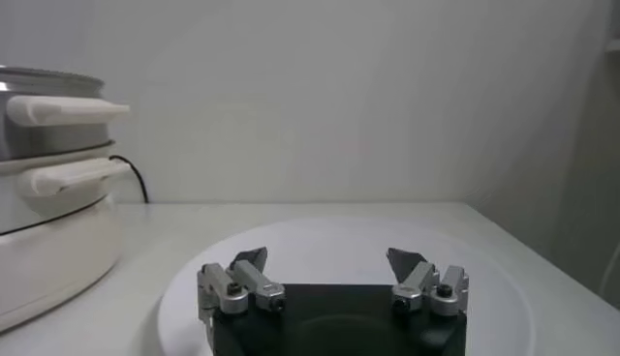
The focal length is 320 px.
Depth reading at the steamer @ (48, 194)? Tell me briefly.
Looks like 27.0 cm.
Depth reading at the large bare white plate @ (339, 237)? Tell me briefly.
Looks like 42.1 cm.
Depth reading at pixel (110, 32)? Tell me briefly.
Looks like 57.7 cm.
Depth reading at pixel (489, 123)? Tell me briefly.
Looks like 59.0 cm.
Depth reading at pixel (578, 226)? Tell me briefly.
Looks like 64.0 cm.
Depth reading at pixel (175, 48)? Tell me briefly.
Looks like 57.8 cm.
